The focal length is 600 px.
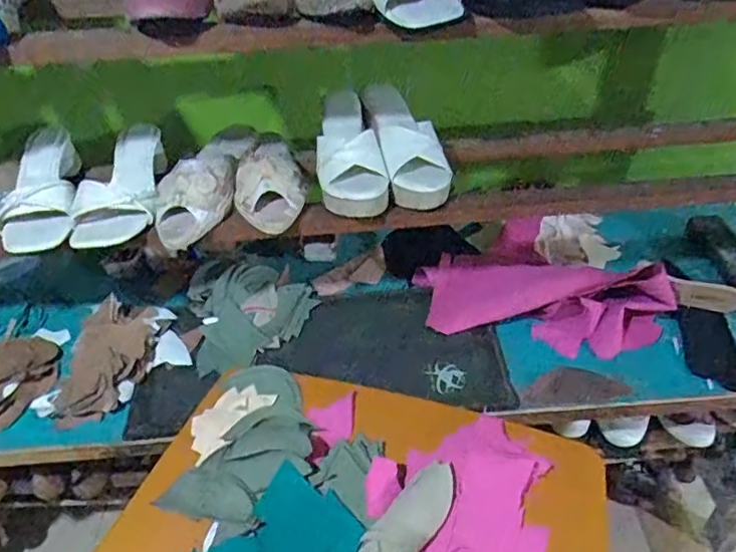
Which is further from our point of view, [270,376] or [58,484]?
[58,484]

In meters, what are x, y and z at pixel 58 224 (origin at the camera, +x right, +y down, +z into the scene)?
(-0.394, -0.066, 0.768)

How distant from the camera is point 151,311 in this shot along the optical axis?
102.1 cm

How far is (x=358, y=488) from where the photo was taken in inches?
24.98

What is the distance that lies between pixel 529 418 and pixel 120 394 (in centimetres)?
59.8

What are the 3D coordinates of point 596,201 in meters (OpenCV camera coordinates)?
(0.295, -0.096, 0.776)

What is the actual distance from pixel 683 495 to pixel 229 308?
1141 mm

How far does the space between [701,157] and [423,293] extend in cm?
50.7

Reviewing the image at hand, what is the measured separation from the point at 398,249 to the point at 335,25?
0.550 m

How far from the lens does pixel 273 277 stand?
103.7 centimetres

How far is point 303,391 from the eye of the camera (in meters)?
0.766

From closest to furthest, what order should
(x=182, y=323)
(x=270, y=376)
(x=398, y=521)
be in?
(x=398, y=521), (x=270, y=376), (x=182, y=323)

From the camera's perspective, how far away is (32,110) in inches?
42.22

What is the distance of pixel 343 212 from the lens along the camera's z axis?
77.2 centimetres

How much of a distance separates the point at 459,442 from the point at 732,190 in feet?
1.552

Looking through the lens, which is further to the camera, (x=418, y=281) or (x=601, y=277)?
(x=418, y=281)

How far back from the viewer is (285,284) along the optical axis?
1040mm

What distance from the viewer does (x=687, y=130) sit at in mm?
919

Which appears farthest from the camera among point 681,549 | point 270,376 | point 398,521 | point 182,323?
point 681,549

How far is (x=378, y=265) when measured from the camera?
1.148 meters

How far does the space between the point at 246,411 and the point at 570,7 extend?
57.2 centimetres

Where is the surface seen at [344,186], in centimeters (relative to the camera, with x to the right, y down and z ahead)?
(-2.9, -11.4, 76.6)

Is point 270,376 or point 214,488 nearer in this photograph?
point 214,488
